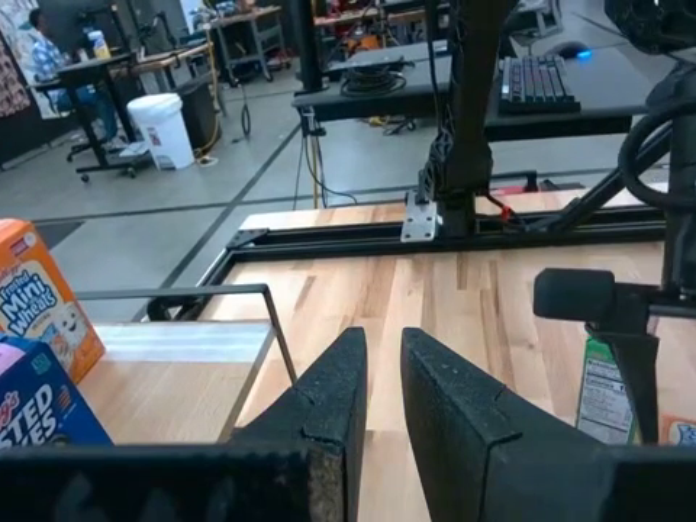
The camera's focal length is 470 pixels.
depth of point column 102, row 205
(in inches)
141.4 in
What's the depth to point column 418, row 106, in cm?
104.4 cm
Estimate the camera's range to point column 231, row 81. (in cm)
569.1 cm
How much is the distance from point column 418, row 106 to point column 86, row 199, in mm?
3584 mm
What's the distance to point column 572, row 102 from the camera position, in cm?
95.0 cm
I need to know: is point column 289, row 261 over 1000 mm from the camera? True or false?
false
